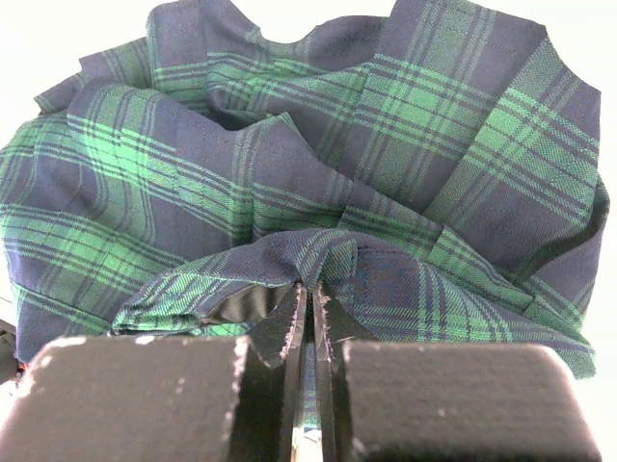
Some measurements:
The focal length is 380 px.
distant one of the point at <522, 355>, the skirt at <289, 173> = skirt at <289, 173>
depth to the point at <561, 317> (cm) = 18.9
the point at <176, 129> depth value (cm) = 22.5
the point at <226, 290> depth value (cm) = 17.5
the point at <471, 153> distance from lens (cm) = 20.0
